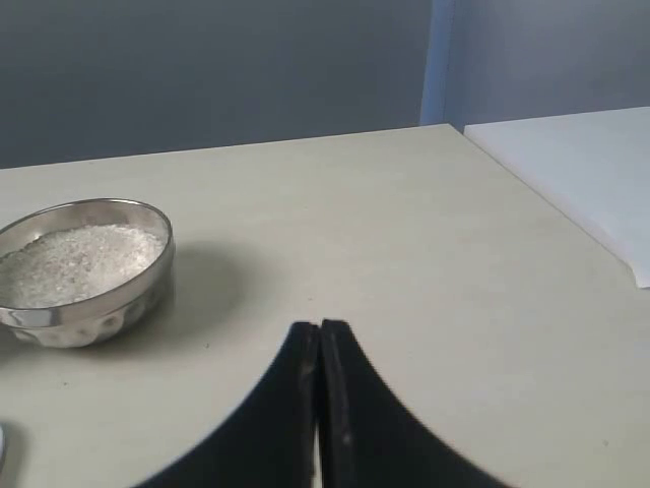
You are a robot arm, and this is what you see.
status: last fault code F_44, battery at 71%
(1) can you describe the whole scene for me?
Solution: a dark gripper points out over a pale, mostly empty tabletop. on the left there's a shiny metal bowl holding something white and grainy, and the edge of another object just peeks in at the lower left. behind the table is a plain grey surface, with a white surface off to the right.
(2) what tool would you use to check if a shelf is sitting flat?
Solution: a spirit level
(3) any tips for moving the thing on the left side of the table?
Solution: grip it firmly by the rim and keep it level so the contents don't spill.
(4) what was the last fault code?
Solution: F_44
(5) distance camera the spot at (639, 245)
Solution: 46.6 cm
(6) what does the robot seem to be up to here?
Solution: hard to say, maybe something with the bowl
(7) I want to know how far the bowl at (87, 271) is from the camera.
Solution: 40.3 cm
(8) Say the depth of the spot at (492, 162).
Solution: 62.8 cm
